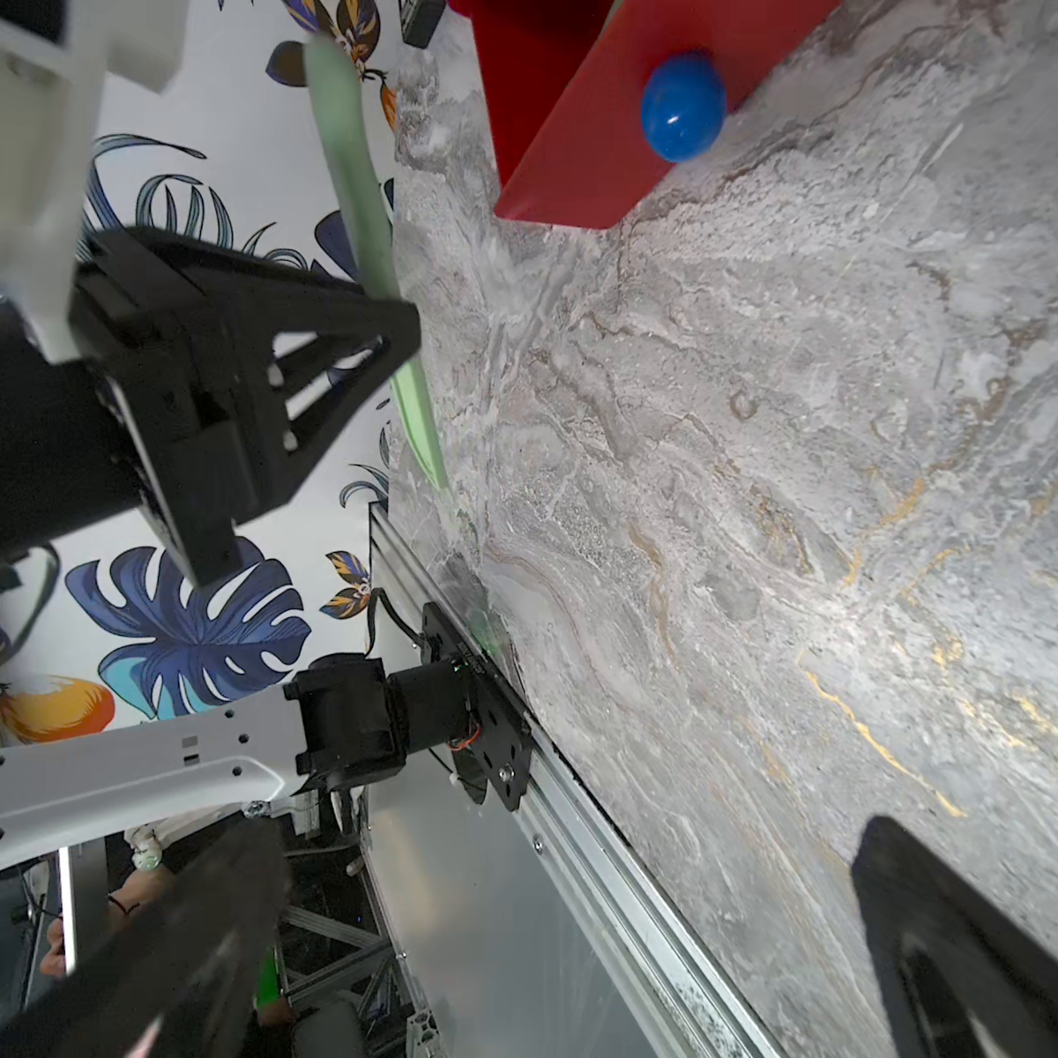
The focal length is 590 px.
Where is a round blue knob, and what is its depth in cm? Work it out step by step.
Location: (682, 112)
Edge pixels: (642, 108), (726, 108)
Size in pixels = 726 - 642 = 84 px
Real size ≈ 2.9 cm
Depth = focal length * real size / size in pixels = 590 * 2.9 / 84 = 20.4 cm
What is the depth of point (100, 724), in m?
0.630
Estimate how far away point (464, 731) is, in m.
0.486
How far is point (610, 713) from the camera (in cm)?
34.8
